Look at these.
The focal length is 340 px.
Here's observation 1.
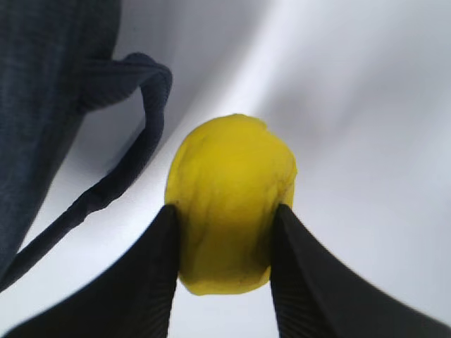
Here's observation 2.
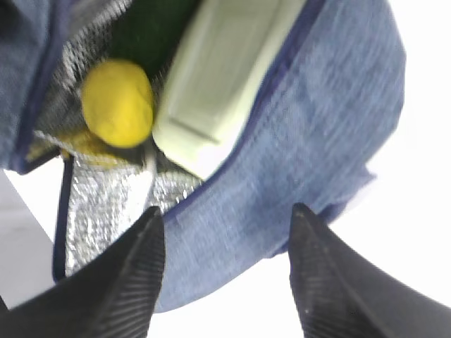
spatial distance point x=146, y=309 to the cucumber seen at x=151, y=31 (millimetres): 196
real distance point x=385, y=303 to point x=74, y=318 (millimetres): 57
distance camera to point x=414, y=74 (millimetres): 234
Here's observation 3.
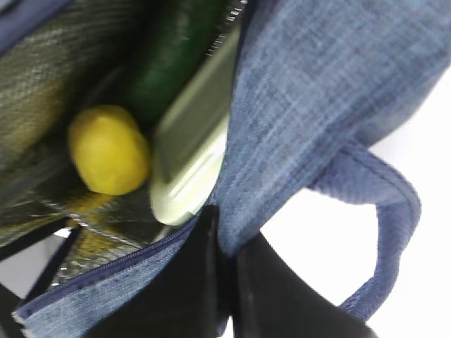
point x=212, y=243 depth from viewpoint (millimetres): 93
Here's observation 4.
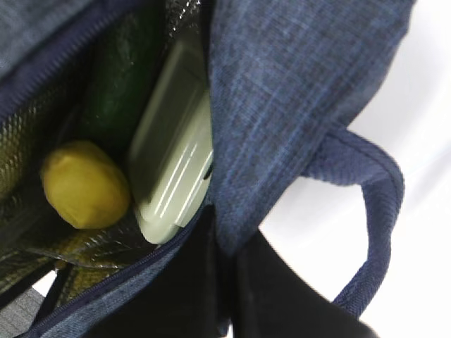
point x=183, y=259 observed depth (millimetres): 85
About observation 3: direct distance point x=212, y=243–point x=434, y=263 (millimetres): 229
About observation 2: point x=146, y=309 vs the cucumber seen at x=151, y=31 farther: cucumber seen at x=151, y=31
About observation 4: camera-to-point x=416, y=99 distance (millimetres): 268
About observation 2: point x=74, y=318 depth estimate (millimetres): 61
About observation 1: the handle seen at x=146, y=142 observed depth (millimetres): 221
